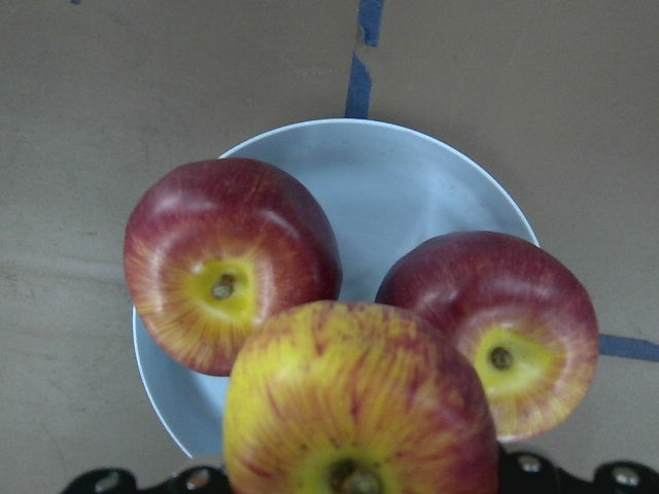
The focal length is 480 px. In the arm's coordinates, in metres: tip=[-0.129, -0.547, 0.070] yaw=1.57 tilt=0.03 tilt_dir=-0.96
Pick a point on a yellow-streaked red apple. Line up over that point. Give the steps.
Yellow-streaked red apple: pixel (509, 304)
Spot straight below the gripper: (361, 354)
Offset right in the image: about 0.045 m
Offset up in the image: about 0.041 m
Image right, in the arm's axes = (cos(yaw), sin(yaw)) = (cos(1.57), sin(1.57)) = (0.001, 1.000)
Image up, in the arm's axes = (-sin(yaw), cos(yaw)) = (-1.000, 0.001)
Move = offset right * image right + offset up * image up = 0.045 * (0.001, 1.000) + 0.041 * (-1.000, 0.001) = (-0.041, 0.045) m
Target = tip + move = (-0.129, -0.547) + (-0.041, 0.045) = (-0.170, -0.502) m
Length of the move = sqrt((-0.041)^2 + 0.045^2) = 0.061 m
Lined up before moving (within 0.02 m)? 0.061 >= 0.02, so no
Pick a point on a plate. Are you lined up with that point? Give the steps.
Plate: pixel (392, 187)
Spot straight below the gripper: (361, 354)
Offset right in the image: about 0.013 m
Offset up in the image: about 0.079 m
Image right, in the arm's axes = (cos(yaw), sin(yaw)) = (cos(1.57), sin(1.57)) = (0.001, 1.000)
Image up, in the arm's axes = (-sin(yaw), cos(yaw)) = (-1.000, 0.001)
Move = offset right * image right + offset up * image up = 0.013 * (0.001, 1.000) + 0.079 * (-1.000, 0.001) = (-0.079, 0.013) m
Target = tip + move = (-0.129, -0.547) + (-0.079, 0.013) = (-0.208, -0.534) m
Length of the move = sqrt((-0.079)^2 + 0.013^2) = 0.080 m
Lined up (within 0.02 m)? 0.080 >= 0.02, so no
